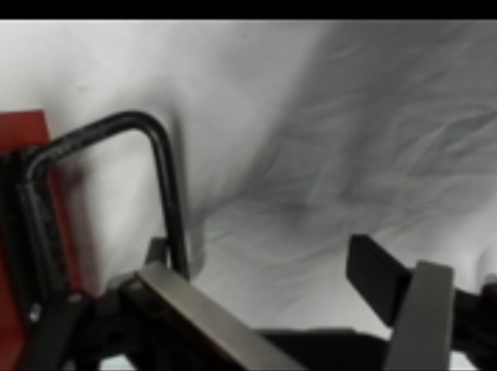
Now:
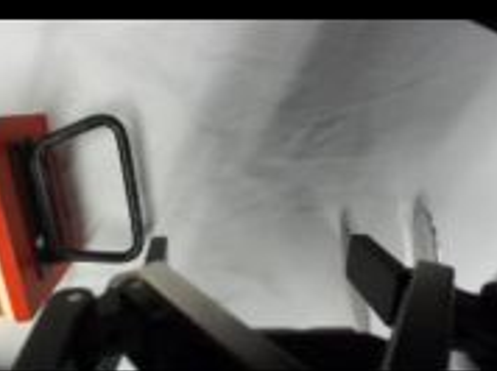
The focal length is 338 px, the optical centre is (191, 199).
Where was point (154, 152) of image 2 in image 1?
[206, 165]
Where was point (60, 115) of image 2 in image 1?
[67, 115]
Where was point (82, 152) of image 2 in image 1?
[98, 165]
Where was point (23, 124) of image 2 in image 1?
[10, 125]
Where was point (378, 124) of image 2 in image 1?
out of view
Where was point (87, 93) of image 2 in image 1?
[108, 78]
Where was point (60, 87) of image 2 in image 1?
[66, 70]
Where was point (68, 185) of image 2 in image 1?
[77, 212]
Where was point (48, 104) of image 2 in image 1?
[49, 95]
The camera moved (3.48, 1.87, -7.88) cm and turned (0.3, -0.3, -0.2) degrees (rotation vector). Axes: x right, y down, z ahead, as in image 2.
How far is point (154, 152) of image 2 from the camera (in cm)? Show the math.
Match in image 1: (206, 165)
Lens distortion: small
Corrected for the turn = (206, 165) rotated by (-0.3, 0.3, 0.2) degrees = (208, 167)
Shift in x = 208 - 154 = 54 px
Pixels from centre = 208 - 191 = 17 px
Depth = (focal length * move right - pixels from centre * move ahead) / shift = (338 * 3.48 - 17 * (-7.88)) / 54 = (1176.24 - (-133.96)) / 54 = 1310.2 / 54 = 24.3 cm
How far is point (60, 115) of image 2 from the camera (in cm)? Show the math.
Match in image 1: (67, 115)
Lens distortion: small
Corrected for the turn = (67, 115) rotated by (-0.3, 0.3, 0.2) degrees = (69, 117)
Shift in x = 69 - 60 = 9 px, too small to triangulate
Depth by eye: about 24.5 cm
